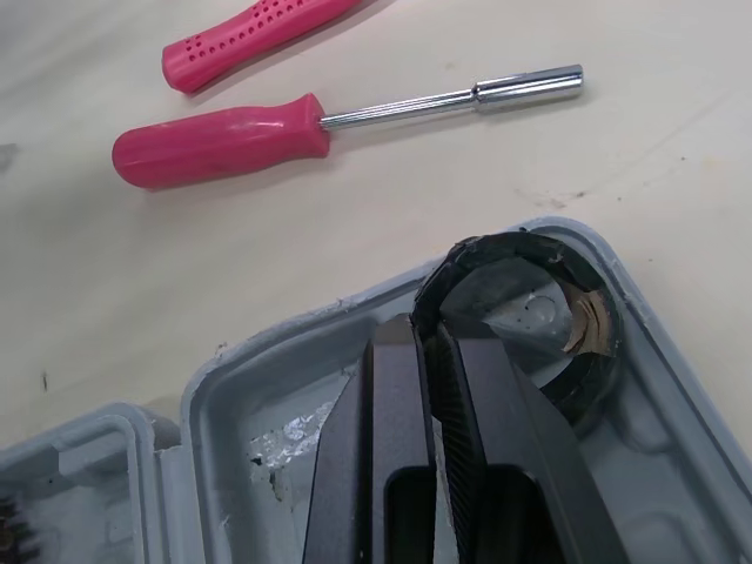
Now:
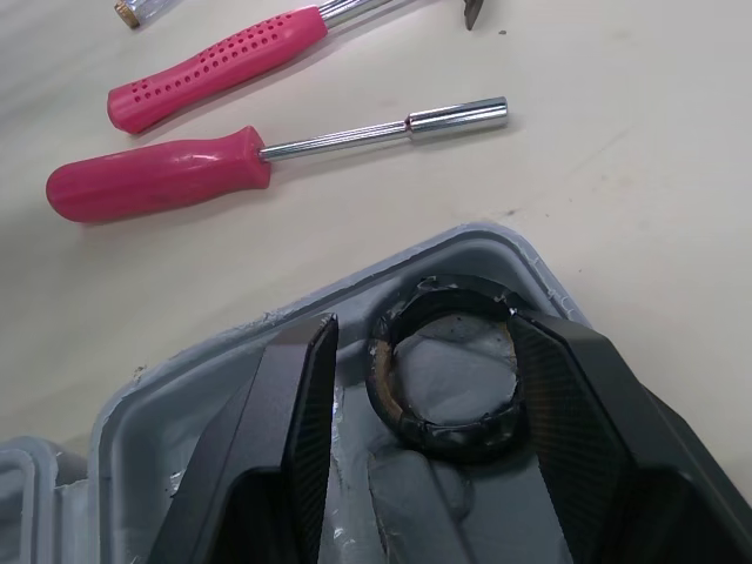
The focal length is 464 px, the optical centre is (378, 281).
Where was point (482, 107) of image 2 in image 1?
[556, 76]
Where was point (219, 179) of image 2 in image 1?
[280, 149]
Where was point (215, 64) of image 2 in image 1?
[269, 19]
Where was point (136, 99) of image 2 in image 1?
[191, 57]
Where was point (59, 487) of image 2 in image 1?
[157, 451]
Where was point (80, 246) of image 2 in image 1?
[144, 210]
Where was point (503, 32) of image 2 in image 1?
out of view
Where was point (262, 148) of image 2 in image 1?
[323, 117]
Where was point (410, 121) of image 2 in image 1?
[478, 90]
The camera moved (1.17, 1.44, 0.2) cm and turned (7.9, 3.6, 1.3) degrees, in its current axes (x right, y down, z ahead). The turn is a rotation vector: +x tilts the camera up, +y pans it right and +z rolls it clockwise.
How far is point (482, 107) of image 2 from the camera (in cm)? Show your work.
Same point in image 1: (556, 76)
Lens distortion: small
Corrected for the turn = (556, 76) rotated by (-7.9, -3.6, -1.3) degrees = (512, 149)
Disparity in y = 149 - 107 = 42 px
Pixels from centre = 149 - 281 = -132 px
Depth = (focal length * move down - pixels from centre * move ahead) / disparity = (464 * 1.44 - (-132) * 0.2) / 42 = (668.16 - (-26.4)) / 42 = 694.56 / 42 = 16.5 cm
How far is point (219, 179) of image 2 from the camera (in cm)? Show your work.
Same point in image 1: (280, 149)
Lens distortion: small
Corrected for the turn = (280, 149) rotated by (-7.9, -3.6, -1.3) degrees = (250, 217)
Disparity in y = 217 - 179 = 38 px
Pixels from centre = 217 - 281 = -64 px
Depth = (focal length * move down - pixels from centre * move ahead) / disparity = (464 * 1.44 - (-64) * 0.2) / 38 = (668.16 - (-12.8)) / 38 = 680.96 / 38 = 17.9 cm
